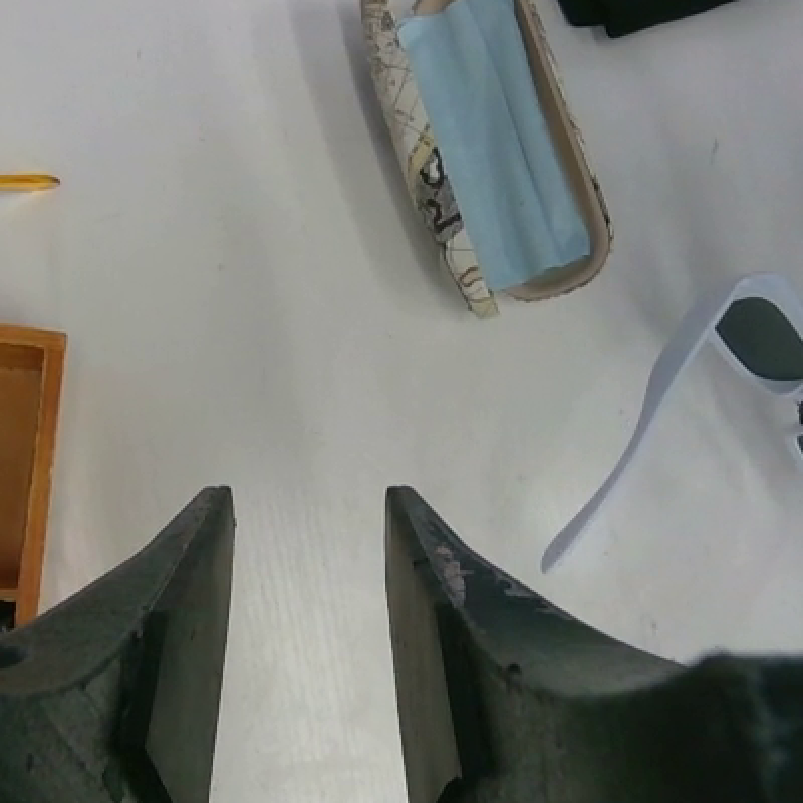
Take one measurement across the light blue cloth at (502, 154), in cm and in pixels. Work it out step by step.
Real size ≈ 13.3 cm
Edge pixels: (451, 5), (543, 270)
Size in pixels = sqrt((543 - 451)^2 + (270 - 5)^2) = 281 px
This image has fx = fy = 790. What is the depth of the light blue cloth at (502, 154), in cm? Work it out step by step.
Distance = focal length * real size / size in pixels = 790 * 13.3 / 281 = 37.4 cm
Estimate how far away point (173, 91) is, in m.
0.342
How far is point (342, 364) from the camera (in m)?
0.350
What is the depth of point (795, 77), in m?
0.478
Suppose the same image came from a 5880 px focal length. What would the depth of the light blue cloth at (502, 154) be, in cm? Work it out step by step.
Distance = focal length * real size / size in pixels = 5880 * 13.3 / 281 = 278.3 cm
